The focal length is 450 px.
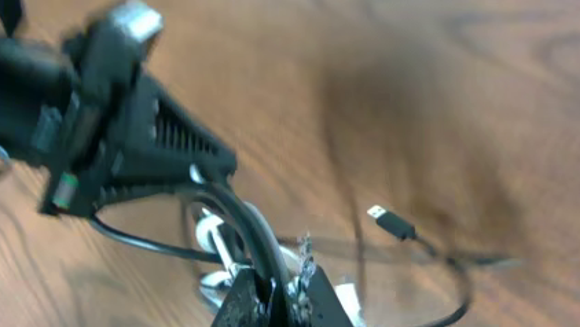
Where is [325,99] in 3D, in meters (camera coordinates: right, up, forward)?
(0.037, 0.069, 0.482)

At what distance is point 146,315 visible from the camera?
464 mm

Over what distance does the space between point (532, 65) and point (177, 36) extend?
44.7cm

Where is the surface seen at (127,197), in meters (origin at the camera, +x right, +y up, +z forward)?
(-0.088, -0.018, 0.238)

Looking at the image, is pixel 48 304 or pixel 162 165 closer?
pixel 162 165

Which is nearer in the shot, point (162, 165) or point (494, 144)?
point (162, 165)

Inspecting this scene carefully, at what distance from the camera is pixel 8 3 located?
0.629 ft

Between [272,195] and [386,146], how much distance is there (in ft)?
0.409

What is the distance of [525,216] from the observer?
36.1cm

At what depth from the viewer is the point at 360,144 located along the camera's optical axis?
0.444 m

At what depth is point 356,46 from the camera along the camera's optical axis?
493 mm

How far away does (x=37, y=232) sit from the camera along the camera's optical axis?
579mm

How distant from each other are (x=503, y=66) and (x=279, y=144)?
231 millimetres

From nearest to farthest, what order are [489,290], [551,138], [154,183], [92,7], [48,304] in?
[154,183]
[489,290]
[551,138]
[48,304]
[92,7]

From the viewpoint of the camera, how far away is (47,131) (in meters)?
0.200

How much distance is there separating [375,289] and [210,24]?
1.364ft

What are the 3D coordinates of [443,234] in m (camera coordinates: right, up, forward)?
(0.129, -0.059, 0.381)

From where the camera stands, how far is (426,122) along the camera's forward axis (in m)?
0.426

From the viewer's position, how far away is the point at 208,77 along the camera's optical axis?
567 millimetres

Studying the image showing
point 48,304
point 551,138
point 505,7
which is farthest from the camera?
point 48,304

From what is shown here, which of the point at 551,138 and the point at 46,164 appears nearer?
the point at 46,164

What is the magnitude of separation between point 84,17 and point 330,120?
0.525 m

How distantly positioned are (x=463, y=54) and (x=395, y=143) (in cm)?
11.3
